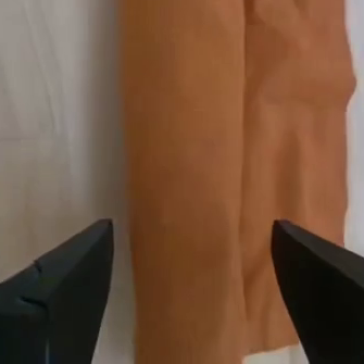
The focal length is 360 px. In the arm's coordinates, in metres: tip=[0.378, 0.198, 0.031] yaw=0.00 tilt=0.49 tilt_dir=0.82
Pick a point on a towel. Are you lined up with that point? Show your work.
Towel: at (230, 159)
Where the gripper would land: (176, 223)
Gap right in the picture ~ 0.022 m
Gap up in the picture ~ 0.022 m
Picture right, in the arm's axes = (cos(yaw), sin(yaw)) = (cos(0.00), sin(0.00)) = (1.000, 0.000)
Picture up, in the arm's axes = (-sin(yaw), cos(yaw)) = (0.000, 1.000)
Move = gap right * picture right + gap up * picture up = 0.022 * (1.000, 0.000) + 0.022 * (0.000, 1.000) = (0.022, 0.022) m
Goal = tip + move = (0.378, 0.198) + (0.022, 0.022) = (0.400, 0.220) m
Distance to move = sqrt(0.022**2 + 0.022**2) = 0.031 m
Lined up (within 0.02 m)? 0.031 >= 0.02, so no
